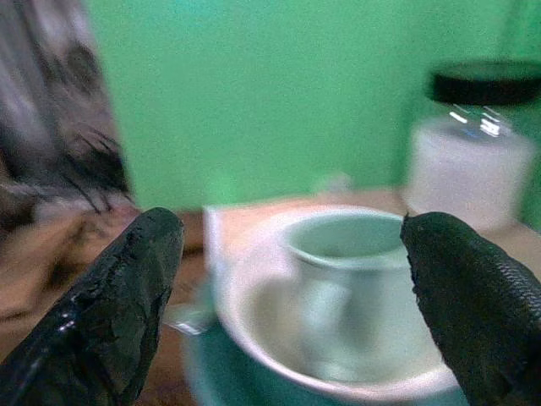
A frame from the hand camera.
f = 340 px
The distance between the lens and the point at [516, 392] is 6.3 centimetres.
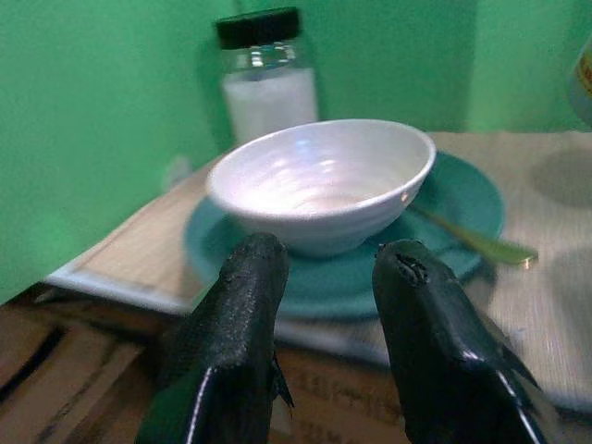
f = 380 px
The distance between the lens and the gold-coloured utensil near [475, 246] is 22.6 centimetres.
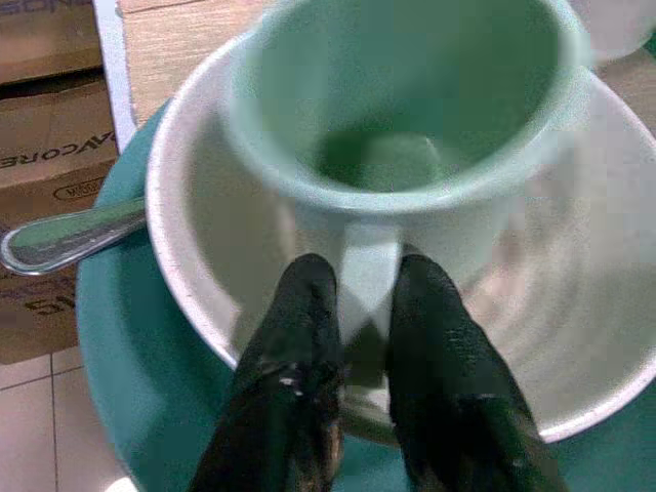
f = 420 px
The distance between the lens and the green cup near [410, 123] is 14.3 centimetres.
